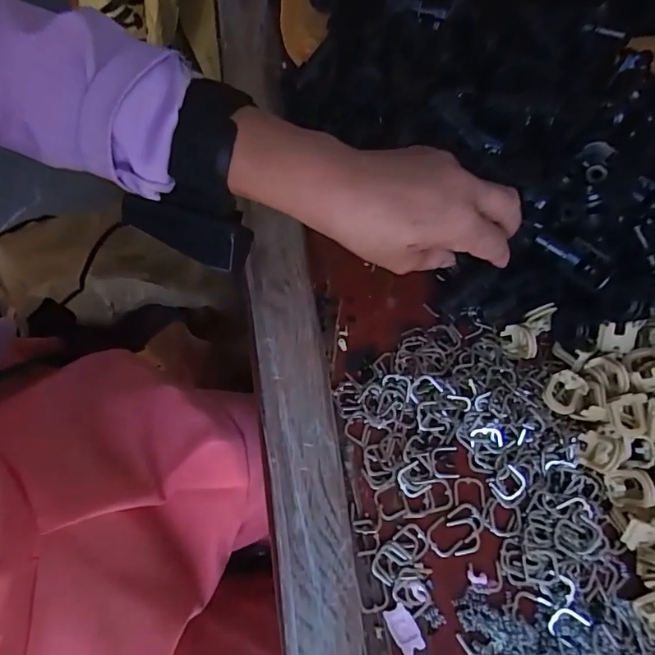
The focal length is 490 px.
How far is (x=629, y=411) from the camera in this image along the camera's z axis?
30.1 cm

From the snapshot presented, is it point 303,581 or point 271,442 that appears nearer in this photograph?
point 303,581

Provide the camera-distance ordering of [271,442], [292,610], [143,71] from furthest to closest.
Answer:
[271,442], [292,610], [143,71]

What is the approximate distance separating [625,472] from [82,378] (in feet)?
1.23

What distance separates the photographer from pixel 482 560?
278mm

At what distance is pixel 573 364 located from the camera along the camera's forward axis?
319 millimetres

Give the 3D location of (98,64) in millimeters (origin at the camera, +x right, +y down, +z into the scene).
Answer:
(-103, -118, 218)

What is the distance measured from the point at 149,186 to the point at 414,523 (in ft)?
0.77

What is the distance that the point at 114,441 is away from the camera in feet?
1.14

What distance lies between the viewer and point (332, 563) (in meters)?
0.26

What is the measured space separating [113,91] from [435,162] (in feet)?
0.52

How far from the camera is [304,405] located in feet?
0.95

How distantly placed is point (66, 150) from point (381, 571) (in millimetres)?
272

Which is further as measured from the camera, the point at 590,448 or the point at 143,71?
the point at 590,448

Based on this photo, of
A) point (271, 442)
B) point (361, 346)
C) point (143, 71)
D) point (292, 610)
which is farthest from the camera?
point (361, 346)

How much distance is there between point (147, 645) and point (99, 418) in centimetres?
15.0

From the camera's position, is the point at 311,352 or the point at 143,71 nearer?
the point at 143,71

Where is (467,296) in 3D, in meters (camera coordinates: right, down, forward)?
(0.094, -0.021, 0.329)

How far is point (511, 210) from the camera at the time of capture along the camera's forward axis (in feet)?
0.93

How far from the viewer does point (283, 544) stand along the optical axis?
0.26 m

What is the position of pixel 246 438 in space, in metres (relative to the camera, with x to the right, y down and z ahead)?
(-0.065, 0.090, 0.392)

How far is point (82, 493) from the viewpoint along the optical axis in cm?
29.0

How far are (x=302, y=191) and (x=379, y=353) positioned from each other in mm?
127
